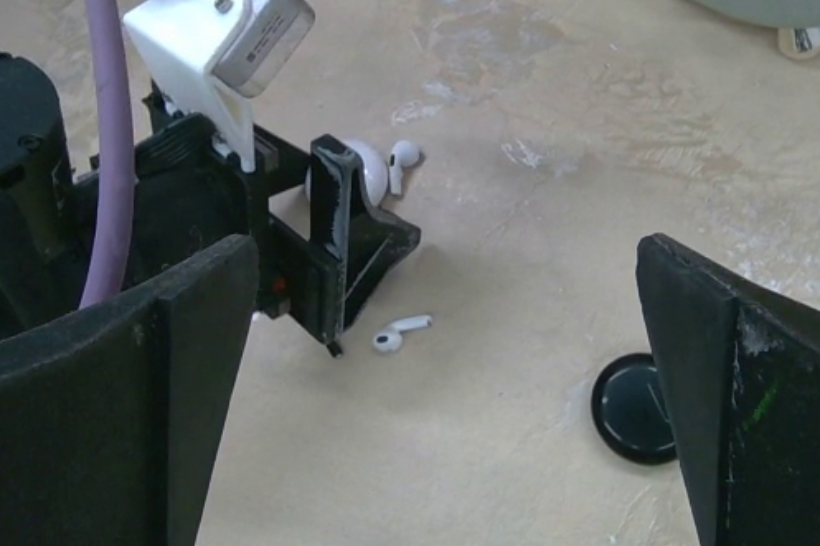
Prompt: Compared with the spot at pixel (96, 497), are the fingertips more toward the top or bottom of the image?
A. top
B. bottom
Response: A

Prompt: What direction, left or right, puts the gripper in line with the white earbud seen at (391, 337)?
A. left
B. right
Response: A

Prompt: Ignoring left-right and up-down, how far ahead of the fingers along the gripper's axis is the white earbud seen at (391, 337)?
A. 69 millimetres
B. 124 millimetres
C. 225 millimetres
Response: A

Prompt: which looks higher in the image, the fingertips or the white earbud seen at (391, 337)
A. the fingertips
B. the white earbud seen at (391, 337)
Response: A

